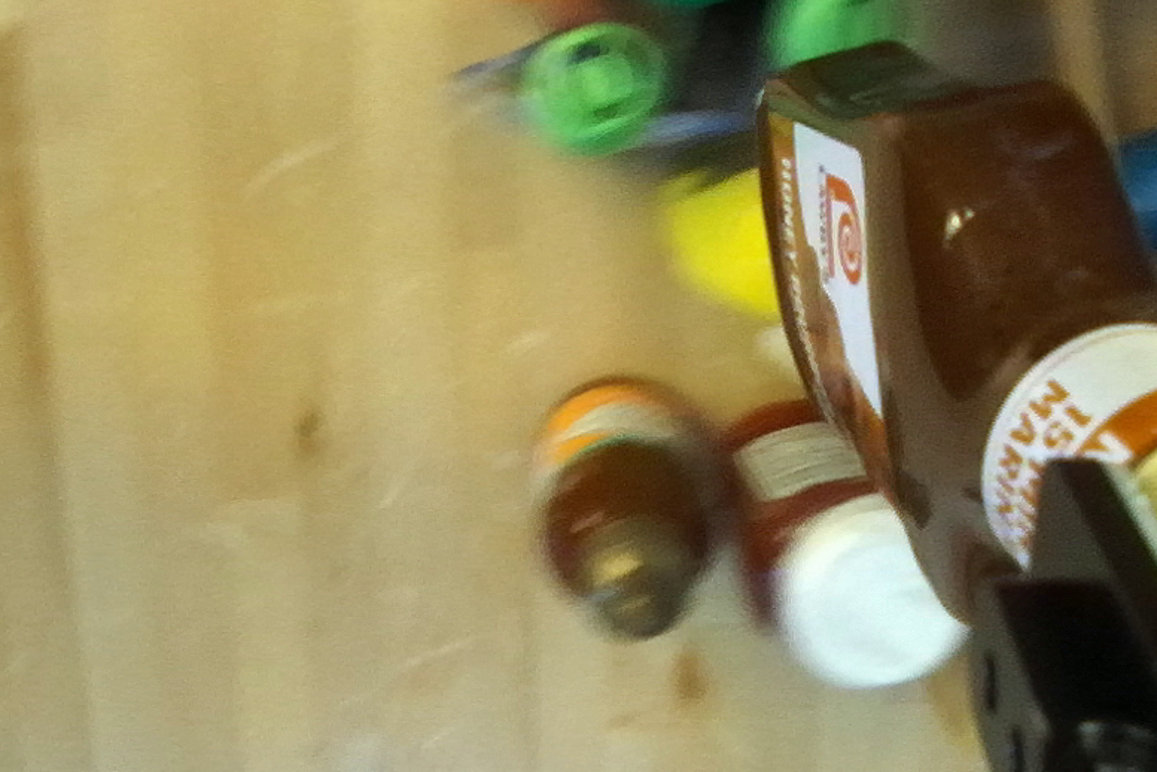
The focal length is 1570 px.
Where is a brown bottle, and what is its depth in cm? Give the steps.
Pixel: (632, 480)
Edges: (538, 515), (720, 501)
Span in pixels = √((720 − 538)² + (515 − 501)²) = 183 px
Actual span ≈ 5.6 cm
Distance = focal length × actual span ÷ span in pixels = 1570 × 5.6 ÷ 183 = 48.0 cm
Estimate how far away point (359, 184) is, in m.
0.545
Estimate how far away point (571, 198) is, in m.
0.552
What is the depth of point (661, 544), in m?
0.438
